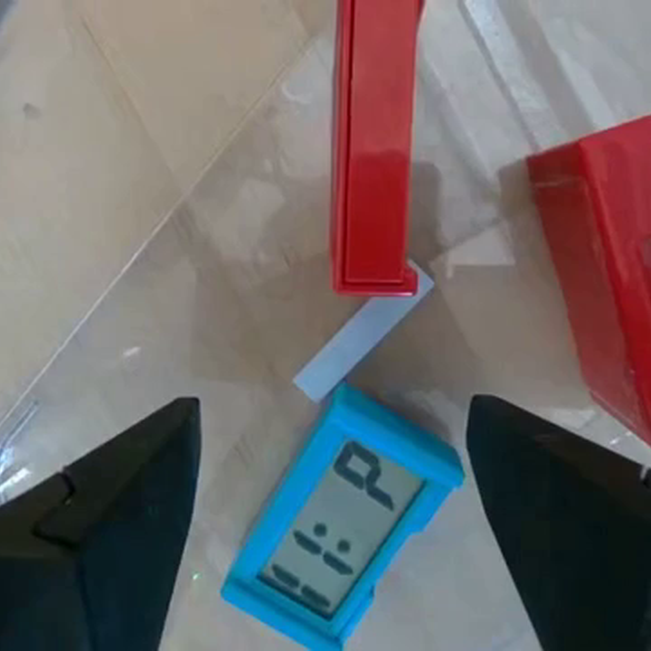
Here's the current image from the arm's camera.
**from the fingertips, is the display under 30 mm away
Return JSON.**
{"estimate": false}

